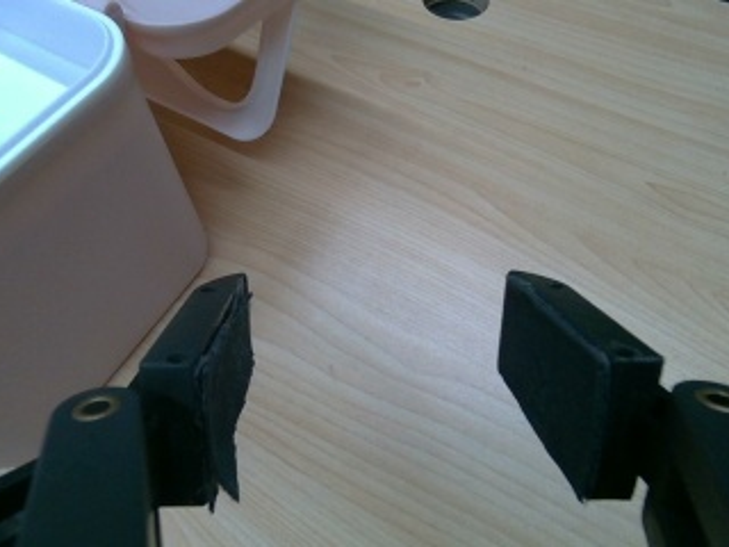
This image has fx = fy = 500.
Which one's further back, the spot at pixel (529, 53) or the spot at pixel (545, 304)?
the spot at pixel (529, 53)
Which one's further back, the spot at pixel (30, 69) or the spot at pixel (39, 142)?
the spot at pixel (30, 69)
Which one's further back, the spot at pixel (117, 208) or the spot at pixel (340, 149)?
the spot at pixel (340, 149)
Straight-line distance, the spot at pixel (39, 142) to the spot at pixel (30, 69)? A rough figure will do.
roughly 0.07 meters
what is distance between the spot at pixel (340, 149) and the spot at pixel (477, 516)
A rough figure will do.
roughly 0.21 meters
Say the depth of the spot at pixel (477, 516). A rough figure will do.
roughly 0.21 meters
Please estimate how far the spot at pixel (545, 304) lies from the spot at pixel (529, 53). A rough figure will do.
roughly 0.32 meters
